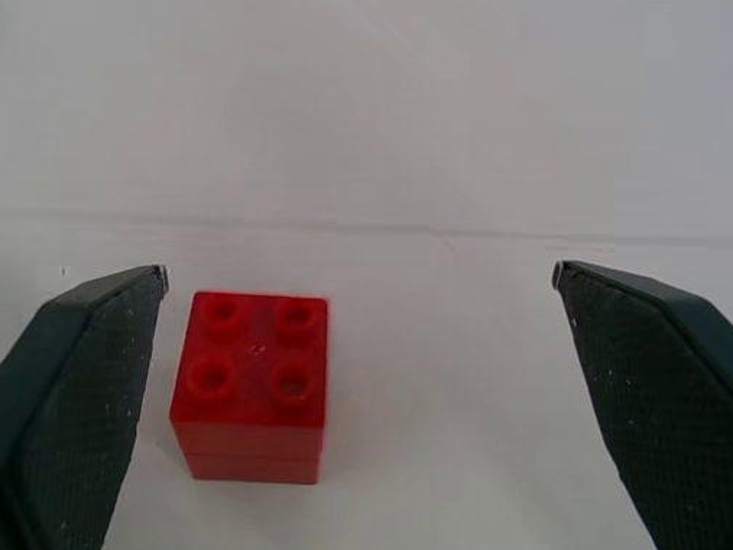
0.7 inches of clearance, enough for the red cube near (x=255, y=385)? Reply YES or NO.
NO.
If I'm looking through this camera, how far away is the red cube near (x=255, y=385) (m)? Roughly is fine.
The depth is 0.12 meters.
